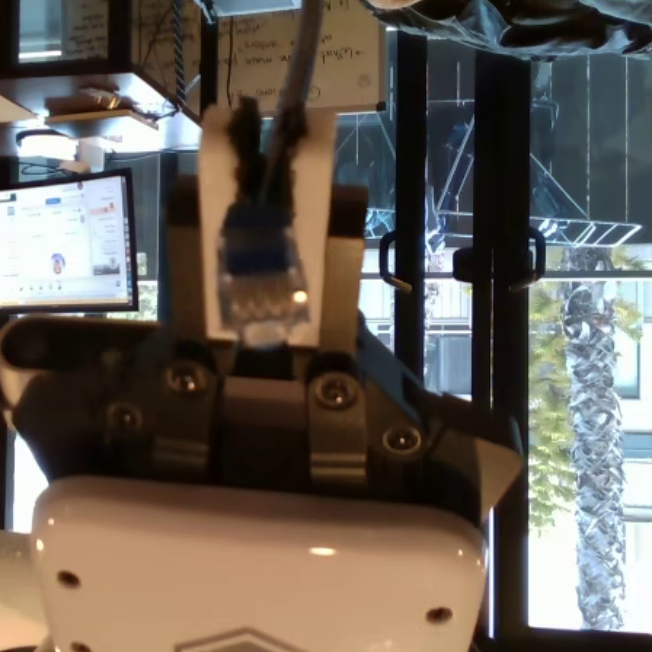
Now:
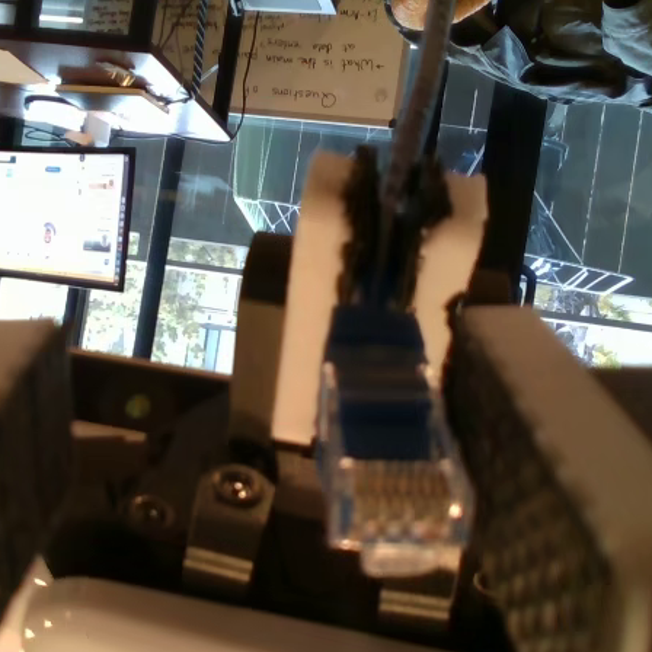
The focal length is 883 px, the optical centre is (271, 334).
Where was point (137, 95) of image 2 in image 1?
[125, 115]
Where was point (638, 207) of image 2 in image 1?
[636, 155]
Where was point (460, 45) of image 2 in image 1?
[435, 19]
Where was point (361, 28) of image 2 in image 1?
[335, 18]
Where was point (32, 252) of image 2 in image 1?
[44, 285]
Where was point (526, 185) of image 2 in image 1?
[521, 149]
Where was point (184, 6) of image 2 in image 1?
[158, 23]
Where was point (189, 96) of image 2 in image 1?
[176, 109]
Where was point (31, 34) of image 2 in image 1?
[12, 71]
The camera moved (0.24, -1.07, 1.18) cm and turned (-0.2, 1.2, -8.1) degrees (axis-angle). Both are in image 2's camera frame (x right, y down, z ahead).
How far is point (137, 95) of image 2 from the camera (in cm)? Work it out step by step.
In image 1: (125, 115)
Lens distortion: small
Without the rotation = (125, 115) rotated by (0.2, -1.2, 8.1) degrees = (139, 91)
Shift in y = 91 − 95 = -4 px, too small to triangulate
Depth ≈ 194.9 cm
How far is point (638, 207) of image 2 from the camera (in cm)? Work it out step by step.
In image 1: (636, 155)
Lens distortion: small
Without the rotation = (636, 155) rotated by (0.2, -1.2, 8.1) degrees = (636, 205)
Shift in x = 636 − 638 = -2 px, too small to triangulate
Depth ≈ 334.6 cm
